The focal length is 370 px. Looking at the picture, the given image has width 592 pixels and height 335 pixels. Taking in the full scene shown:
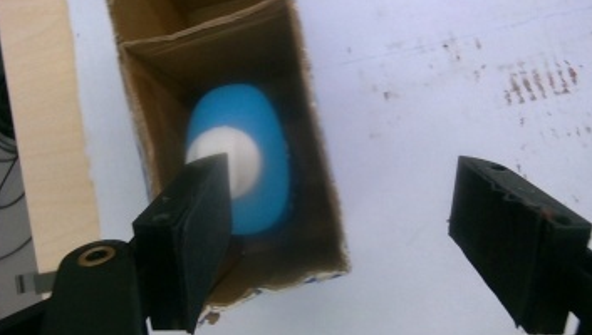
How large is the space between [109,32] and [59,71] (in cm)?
7.0

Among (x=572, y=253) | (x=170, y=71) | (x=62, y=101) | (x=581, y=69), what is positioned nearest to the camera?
(x=572, y=253)

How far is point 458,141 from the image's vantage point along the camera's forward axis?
347 millimetres

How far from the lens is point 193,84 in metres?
0.277

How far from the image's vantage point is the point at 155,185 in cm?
19.9

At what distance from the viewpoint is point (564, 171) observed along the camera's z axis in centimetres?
34.0

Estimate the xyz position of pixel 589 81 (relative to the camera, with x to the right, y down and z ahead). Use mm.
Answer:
(284, -84, 339)

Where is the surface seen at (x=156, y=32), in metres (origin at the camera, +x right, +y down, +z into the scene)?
(-0.098, -0.095, 0.254)

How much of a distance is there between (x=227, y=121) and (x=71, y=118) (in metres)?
0.285

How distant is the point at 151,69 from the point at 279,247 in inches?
7.69

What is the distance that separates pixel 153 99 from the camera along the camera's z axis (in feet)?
0.713

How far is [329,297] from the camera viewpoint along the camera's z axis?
13.95 inches

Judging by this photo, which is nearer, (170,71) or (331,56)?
(170,71)

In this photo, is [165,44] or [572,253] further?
[165,44]

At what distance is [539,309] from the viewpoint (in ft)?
0.234

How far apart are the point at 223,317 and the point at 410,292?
18.1cm

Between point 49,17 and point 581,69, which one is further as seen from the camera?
point 49,17

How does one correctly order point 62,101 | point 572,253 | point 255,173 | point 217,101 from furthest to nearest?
point 62,101 > point 217,101 > point 255,173 > point 572,253

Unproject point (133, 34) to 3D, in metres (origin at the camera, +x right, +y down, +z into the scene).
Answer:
(-0.096, -0.079, 0.214)

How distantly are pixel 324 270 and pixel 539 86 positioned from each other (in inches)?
11.51

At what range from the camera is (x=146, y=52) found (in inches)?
8.11

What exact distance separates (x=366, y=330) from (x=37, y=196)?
0.365 meters

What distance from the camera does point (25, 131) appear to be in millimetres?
393
